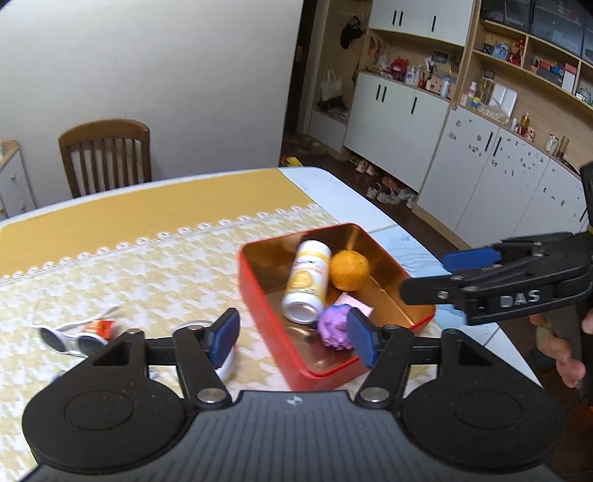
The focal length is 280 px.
Comparing pixel (410, 357) and the sunglasses at (70, 339), the smaller distance from the camera belongs to pixel (410, 357).
In this image, the depth of the small red packet at (98, 328) is roughly 24.2 cm.
The camera depth at pixel (238, 208) is 49.3 cm.
Between pixel (350, 149) and pixel (437, 235), the more distant from the lens is pixel (350, 149).
From the lens, pixel (415, 134) is about 190.5 cm away.
